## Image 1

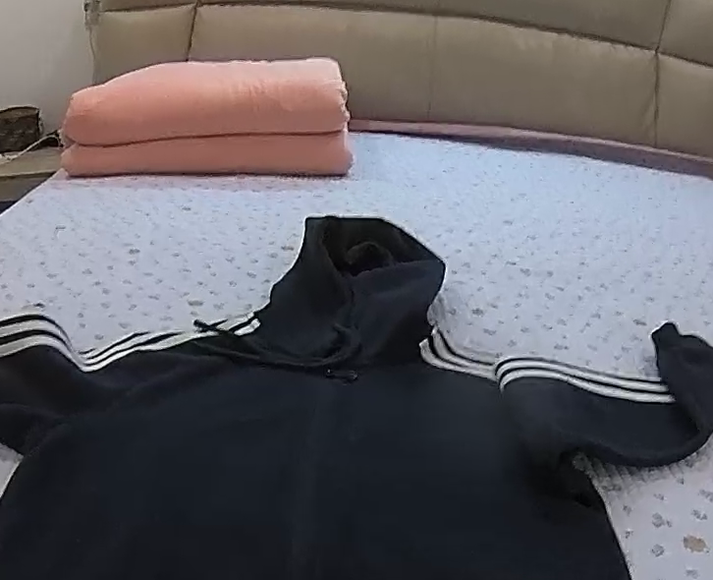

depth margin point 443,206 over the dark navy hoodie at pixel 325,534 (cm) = 83
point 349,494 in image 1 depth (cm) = 54
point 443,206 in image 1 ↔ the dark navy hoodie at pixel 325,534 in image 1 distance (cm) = 91
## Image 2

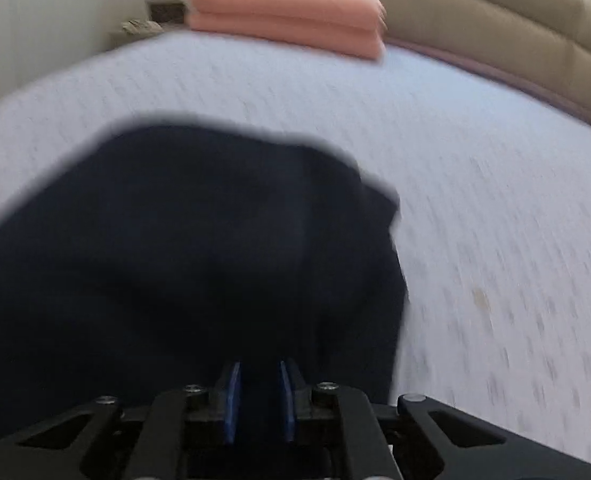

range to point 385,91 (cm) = 81
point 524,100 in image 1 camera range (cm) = 197
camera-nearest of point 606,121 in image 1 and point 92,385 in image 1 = point 92,385 in image 1
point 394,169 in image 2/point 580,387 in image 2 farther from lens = point 394,169 in image 2
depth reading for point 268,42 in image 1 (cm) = 191
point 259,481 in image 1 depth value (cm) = 55
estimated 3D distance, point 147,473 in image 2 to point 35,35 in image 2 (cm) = 166
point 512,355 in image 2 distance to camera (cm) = 27
